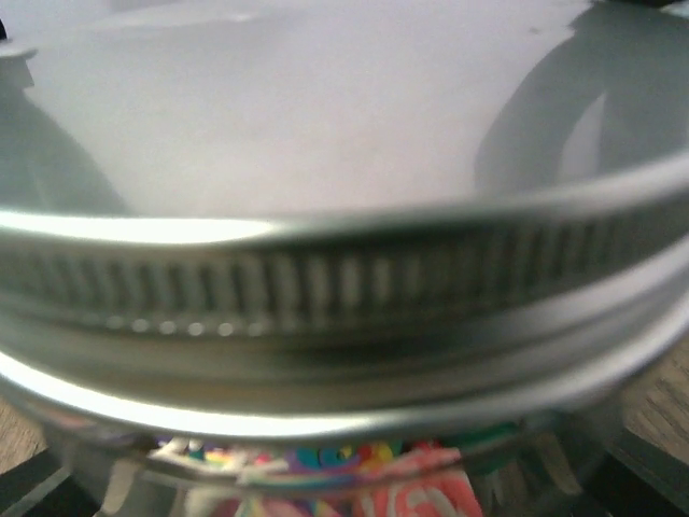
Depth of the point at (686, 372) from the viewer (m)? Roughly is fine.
0.13
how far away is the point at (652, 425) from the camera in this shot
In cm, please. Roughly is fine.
11
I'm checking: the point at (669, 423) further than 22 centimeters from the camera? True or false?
False.
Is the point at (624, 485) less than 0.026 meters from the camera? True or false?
False.
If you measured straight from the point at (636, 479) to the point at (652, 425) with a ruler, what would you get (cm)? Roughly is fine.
8
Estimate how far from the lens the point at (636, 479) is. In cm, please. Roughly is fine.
6
